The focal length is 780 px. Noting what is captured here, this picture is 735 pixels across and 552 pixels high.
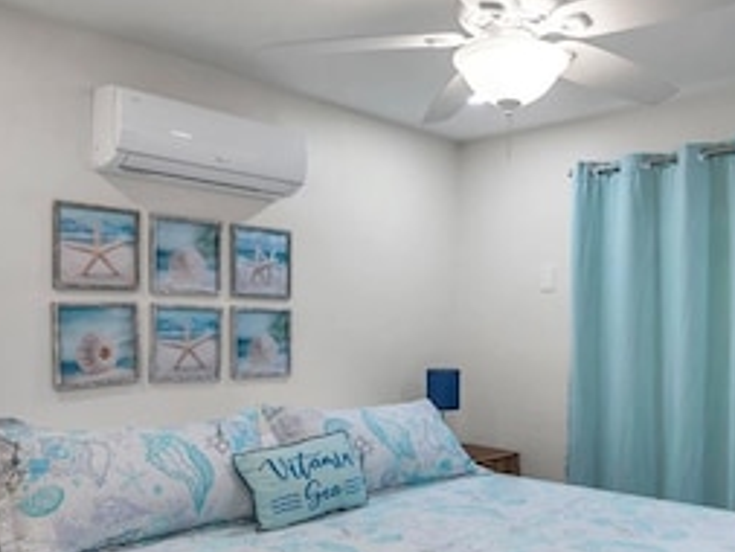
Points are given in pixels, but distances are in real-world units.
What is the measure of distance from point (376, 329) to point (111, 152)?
1.61 m

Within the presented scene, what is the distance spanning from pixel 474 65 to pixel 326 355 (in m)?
2.05

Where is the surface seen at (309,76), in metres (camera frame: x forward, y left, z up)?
(3.50, 0.23, 0.85)

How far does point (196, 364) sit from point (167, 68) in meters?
1.20

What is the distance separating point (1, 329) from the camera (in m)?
2.83

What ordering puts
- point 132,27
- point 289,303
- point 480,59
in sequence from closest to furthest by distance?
1. point 480,59
2. point 132,27
3. point 289,303

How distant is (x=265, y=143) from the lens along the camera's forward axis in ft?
11.1

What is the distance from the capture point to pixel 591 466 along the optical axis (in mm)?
3703

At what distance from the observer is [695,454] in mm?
3314

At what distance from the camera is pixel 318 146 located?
383 centimetres

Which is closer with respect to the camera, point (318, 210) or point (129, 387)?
point (129, 387)

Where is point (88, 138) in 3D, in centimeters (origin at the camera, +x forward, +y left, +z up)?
(306, 101, 50)

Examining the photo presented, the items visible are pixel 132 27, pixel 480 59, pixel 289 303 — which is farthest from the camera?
pixel 289 303

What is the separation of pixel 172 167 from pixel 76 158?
0.33 metres

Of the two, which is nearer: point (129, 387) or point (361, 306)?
point (129, 387)

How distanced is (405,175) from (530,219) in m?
0.71

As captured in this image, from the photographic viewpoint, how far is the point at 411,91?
11.8ft

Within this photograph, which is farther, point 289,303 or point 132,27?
point 289,303

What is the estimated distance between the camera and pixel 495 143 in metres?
4.37

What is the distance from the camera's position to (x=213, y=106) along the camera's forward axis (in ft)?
11.3

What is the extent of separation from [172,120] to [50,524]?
5.03ft

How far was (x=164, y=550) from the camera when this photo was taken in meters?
2.34

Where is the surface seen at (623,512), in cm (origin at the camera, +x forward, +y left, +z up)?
(260, -90, -83)
